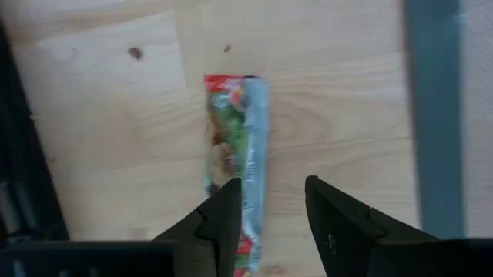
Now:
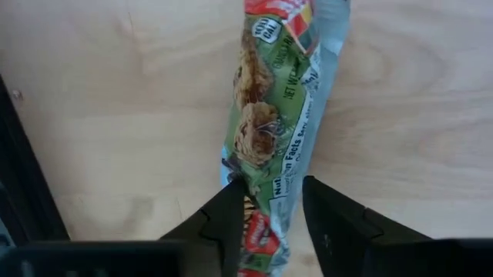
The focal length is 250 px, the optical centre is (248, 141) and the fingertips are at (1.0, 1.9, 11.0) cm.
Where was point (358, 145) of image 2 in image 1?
[289, 177]
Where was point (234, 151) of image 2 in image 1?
[211, 180]
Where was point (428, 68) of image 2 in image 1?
[321, 127]
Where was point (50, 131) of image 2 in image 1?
[72, 183]
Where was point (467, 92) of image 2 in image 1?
[347, 140]
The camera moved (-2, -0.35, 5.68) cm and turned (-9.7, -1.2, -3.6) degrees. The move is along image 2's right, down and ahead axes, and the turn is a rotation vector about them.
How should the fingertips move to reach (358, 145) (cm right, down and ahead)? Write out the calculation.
In image 1: (289, 177)
Lens distortion: small
Corrected for the turn = (289, 177) rotated by (9.7, 1.2, 3.6) degrees = (293, 137)
Disparity in x = 293 − 358 = -65 px
Pixels from centre = 293 − 248 = 45 px
Depth = (focal length × move right − pixels from centre × move ahead) / disparity = (250 × (-2) − 45 × 5.68) / (-65) = (-500 − 255.6) / (-65) = -755.6 / (-65) = 11.6 cm
Right of the camera = (x − centre x) × depth / focal length = (358 − 248) × 11.6 / 250 = 5.1 cm
Down from the camera = (y − centre y) × depth / focal length = (145 − 141) × 11.6 / 250 = 0.2 cm
From the fingertips = (right, down, depth) − fingertips = (5.1, 0.2, 11.6) − (1.0, 1.9, 11.0) = (4.1, -1.7, 0.6) cm
Is that point where the fingertips would close? maybe
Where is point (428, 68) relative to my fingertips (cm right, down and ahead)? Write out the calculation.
In image 1: (321, 127)
Lens distortion: small
Corrected for the turn = (321, 127) rotated by (9.7, 1.2, 3.6) degrees = (331, 88)
Disparity in x = 331 − 428 = -97 px
Pixels from centre = 331 − 248 = 83 px
Depth = (focal length × move right − pixels from centre × move ahead) / disparity = (250 × (-2) − 83 × 5.68) / (-97) = (-500 − 471.44) / (-97) = -971.44 / (-97) = 10.0 cm
Right of the camera = (x − centre x) × depth / focal length = (428 − 248) × 10.0 / 250 = 7.2 cm
Down from the camera = (y − centre y) × depth / focal length = (68 − 141) × 10.0 / 250 = -2.9 cm
From the fingertips = (right, down, depth) − fingertips = (7.2, -2.9, 10.0) − (1.0, 1.9, 11.0) = (6.2, -4.8, -1.0) cm
Is that point where the fingertips would close? no
